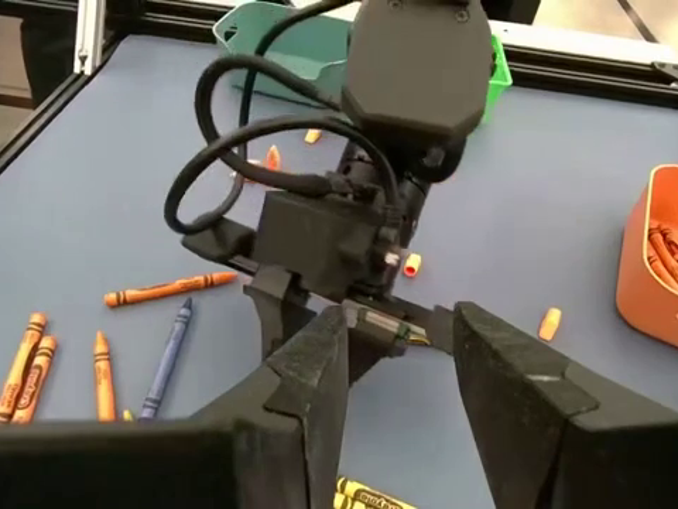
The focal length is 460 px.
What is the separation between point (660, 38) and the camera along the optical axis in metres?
2.78

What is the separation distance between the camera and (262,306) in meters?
0.26

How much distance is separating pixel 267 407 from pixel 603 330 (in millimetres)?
352

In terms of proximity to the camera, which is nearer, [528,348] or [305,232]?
[528,348]

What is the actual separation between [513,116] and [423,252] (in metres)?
0.25

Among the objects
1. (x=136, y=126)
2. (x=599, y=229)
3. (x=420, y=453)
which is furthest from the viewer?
(x=136, y=126)

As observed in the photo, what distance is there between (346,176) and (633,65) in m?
0.56

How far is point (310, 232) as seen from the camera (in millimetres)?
211

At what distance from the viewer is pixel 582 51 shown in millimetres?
624

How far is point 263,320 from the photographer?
0.26 meters

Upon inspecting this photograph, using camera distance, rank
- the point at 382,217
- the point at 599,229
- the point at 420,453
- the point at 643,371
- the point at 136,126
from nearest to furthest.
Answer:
the point at 382,217
the point at 420,453
the point at 643,371
the point at 599,229
the point at 136,126

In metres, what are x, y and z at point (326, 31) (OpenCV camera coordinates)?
(-0.013, -0.257, 0.532)

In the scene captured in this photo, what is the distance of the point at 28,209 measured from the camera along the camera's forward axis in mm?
383

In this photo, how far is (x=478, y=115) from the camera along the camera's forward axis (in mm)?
183

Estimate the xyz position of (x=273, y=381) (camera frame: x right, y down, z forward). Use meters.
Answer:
(-0.010, 0.019, 0.069)

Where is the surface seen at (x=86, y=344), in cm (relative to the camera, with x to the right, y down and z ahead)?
(-16.7, 5.9, 30.9)

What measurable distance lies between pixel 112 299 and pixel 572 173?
0.44m

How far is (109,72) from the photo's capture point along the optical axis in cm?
52.7

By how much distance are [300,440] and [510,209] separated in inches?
15.79

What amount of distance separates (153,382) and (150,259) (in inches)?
4.18

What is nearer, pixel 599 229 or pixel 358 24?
pixel 358 24

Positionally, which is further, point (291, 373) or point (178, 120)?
point (178, 120)

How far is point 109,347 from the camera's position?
0.31 m
